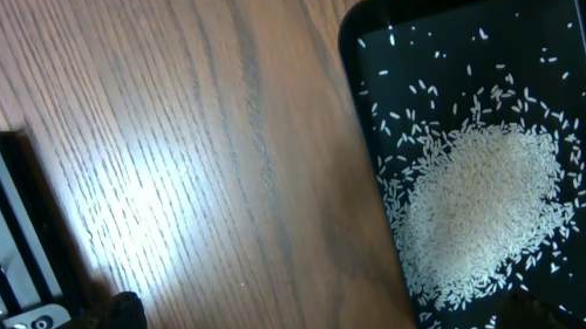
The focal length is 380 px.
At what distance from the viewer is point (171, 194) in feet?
0.823

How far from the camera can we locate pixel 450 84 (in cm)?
24.7

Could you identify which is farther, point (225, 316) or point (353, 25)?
point (225, 316)

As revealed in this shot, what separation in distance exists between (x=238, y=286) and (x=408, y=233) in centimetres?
12.0

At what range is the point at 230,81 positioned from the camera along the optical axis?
247 mm

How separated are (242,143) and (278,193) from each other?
4.0 cm

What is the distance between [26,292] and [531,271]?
327mm

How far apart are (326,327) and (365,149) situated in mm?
126

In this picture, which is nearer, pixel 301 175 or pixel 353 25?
pixel 353 25

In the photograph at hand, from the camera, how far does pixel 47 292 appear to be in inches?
9.09

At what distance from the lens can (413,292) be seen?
0.256 meters

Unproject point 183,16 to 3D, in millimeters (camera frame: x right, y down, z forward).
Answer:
(-68, -92, 244)

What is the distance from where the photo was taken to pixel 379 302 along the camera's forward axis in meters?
0.259

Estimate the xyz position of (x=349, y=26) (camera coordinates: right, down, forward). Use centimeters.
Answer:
(3.4, -8.1, 22.5)

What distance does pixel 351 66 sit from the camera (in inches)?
9.63

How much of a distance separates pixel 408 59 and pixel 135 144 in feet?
0.602

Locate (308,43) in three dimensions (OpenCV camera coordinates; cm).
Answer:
(1.1, -7.7, 24.6)

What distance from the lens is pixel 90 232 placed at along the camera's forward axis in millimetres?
251

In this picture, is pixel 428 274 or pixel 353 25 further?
pixel 428 274

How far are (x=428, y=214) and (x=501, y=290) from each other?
0.080 metres

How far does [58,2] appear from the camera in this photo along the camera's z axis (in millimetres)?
242
